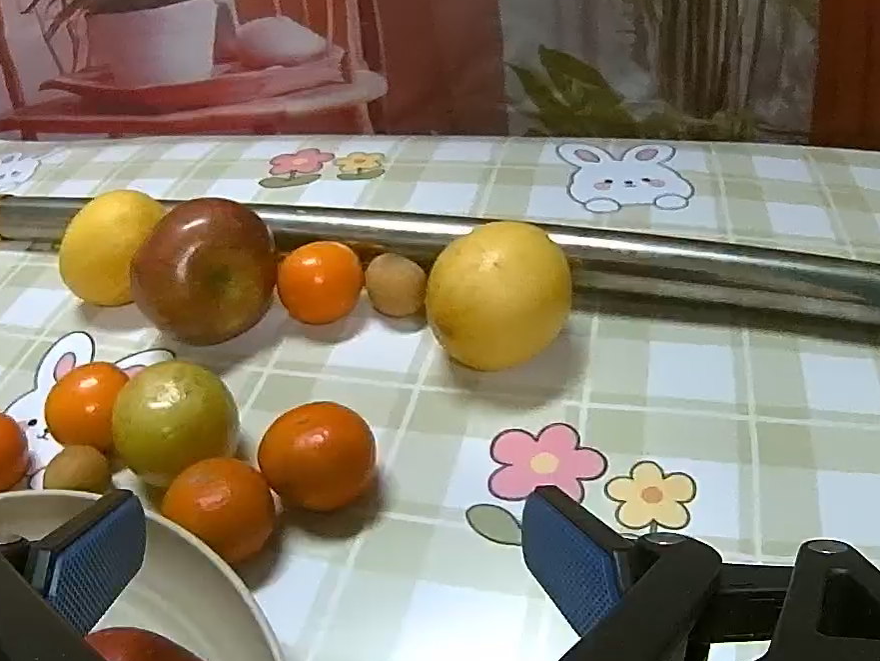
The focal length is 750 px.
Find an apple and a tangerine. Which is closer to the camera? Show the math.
Apple: pixel (205, 268), depth ≈ 30.9 cm
Tangerine: pixel (316, 453), depth ≈ 24.0 cm
Compare the depths: 24.0 < 30.9
Closer: tangerine
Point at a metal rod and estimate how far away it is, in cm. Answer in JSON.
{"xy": [848, 295], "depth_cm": 25.8}
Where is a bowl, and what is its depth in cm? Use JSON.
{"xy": [188, 597], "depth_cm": 22.0}
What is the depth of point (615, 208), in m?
0.372
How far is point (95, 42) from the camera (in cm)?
69.9
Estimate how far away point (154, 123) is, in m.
0.745
